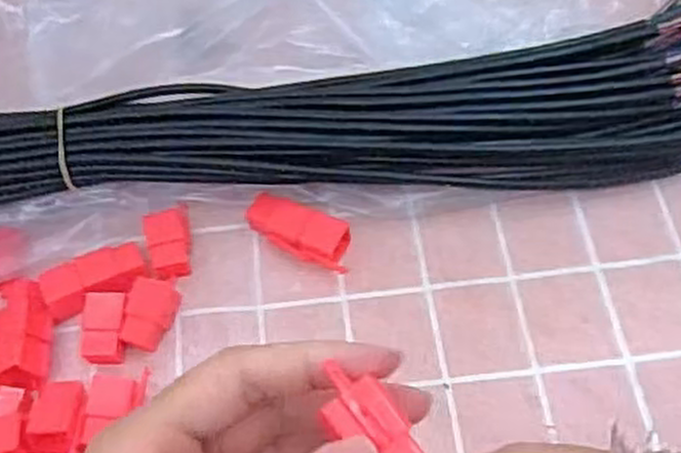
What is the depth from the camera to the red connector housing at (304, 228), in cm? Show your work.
Opposite edges: (246, 211), (347, 249)
Physical size across the line of sight ≈ 5.2 cm
Size in the image = √((347 - 246)² + (249 - 211)²) = 108 px
Focal length ≈ 810 px
Depth = focal length × physical size / size in the image = 810 × 5.2 / 108 = 39.0 cm
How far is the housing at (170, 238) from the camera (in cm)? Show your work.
Opposite edges: (164, 209), (175, 278)
Physical size across the line of sight ≈ 3.4 cm
Size in the image = √((175 - 164)² + (278 - 209)²) = 70 px
Depth = focal length × physical size / size in the image = 810 × 3.4 / 70 = 39.3 cm
